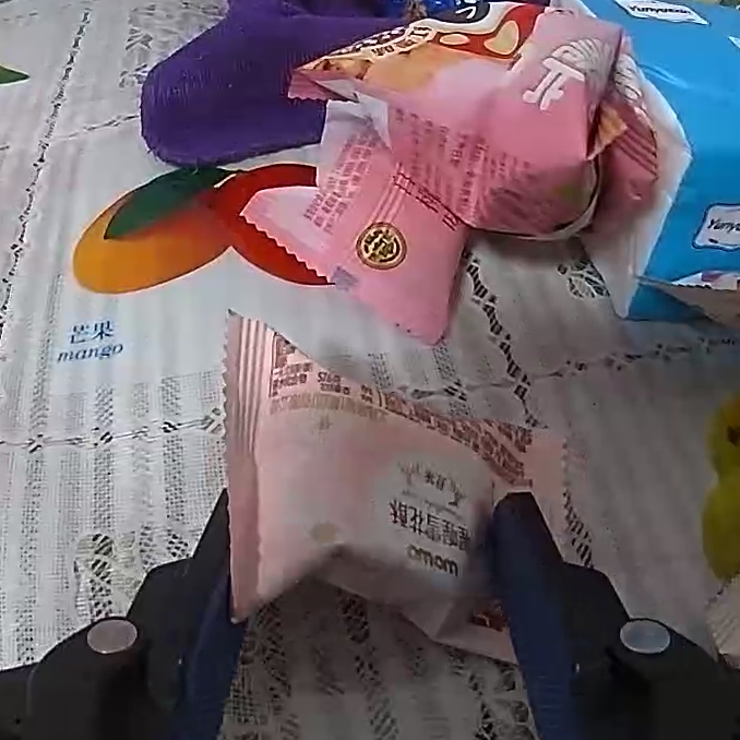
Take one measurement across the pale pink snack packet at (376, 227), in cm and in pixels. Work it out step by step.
Real size ≈ 3.1 cm
Opposite edges: (334, 284), (411, 181)
Apparent size = √((411 − 334)² + (284 − 181)²) = 129 px
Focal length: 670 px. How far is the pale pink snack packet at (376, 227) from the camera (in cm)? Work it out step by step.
Distance from the camera = focal length × real size ÷ apparent size = 670 × 3.1 ÷ 129 = 16.1 cm
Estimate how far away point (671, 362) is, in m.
0.155
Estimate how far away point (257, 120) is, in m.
0.190
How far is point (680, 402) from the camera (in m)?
0.148
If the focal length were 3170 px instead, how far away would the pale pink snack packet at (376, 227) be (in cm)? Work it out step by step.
Distance from the camera = focal length × real size ÷ apparent size = 3170 × 3.1 ÷ 129 = 76.2 cm
